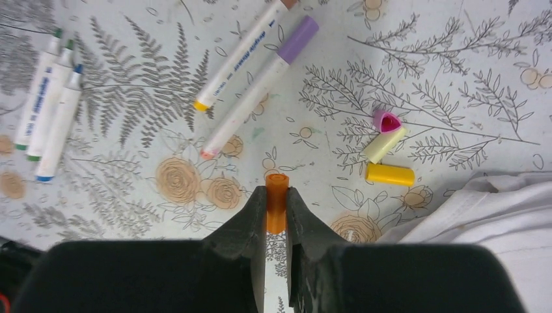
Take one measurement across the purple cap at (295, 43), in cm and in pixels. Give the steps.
Real size ≈ 3.0 cm
Opposite edges: (283, 59), (314, 20)
Size in pixels = √((314 - 283)² + (59 - 20)²) = 50 px
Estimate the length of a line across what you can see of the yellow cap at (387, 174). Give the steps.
Real size ≈ 3.2 cm
Opposite edges: (366, 171), (414, 178)
Size in pixels = √((414 - 366)² + (178 - 171)²) = 49 px
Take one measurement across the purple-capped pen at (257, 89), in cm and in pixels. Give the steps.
Real size ≈ 12.1 cm
Opposite edges: (203, 157), (314, 21)
Size in pixels = √((314 - 203)² + (157 - 21)²) = 176 px
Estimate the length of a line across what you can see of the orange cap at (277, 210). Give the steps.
Real size ≈ 3.3 cm
Opposite edges: (277, 173), (277, 233)
Size in pixels = 233 - 173 = 60 px
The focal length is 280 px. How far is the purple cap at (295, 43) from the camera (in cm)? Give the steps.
Distance from the camera = focal length · real size / size in pixels = 280 · 3.0 / 50 = 16.8 cm
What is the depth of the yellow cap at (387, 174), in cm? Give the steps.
Distance from the camera = focal length · real size / size in pixels = 280 · 3.2 / 49 = 18.3 cm
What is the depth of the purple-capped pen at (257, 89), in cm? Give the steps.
Distance from the camera = focal length · real size / size in pixels = 280 · 12.1 / 176 = 19.2 cm
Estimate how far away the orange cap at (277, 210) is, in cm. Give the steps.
Distance from the camera = focal length · real size / size in pixels = 280 · 3.3 / 60 = 15.4 cm
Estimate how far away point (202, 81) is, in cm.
20.8
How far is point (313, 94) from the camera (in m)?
0.196
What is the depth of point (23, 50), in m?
0.231
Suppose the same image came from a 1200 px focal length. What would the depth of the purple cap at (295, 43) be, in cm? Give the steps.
Distance from the camera = focal length · real size / size in pixels = 1200 · 3.0 / 50 = 72.0 cm
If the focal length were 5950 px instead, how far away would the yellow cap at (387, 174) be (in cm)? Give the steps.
Distance from the camera = focal length · real size / size in pixels = 5950 · 3.2 / 49 = 388.6 cm
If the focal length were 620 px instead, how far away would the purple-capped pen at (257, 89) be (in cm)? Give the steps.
Distance from the camera = focal length · real size / size in pixels = 620 · 12.1 / 176 = 42.6 cm
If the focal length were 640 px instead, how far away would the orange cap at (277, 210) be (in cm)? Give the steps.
Distance from the camera = focal length · real size / size in pixels = 640 · 3.3 / 60 = 35.2 cm
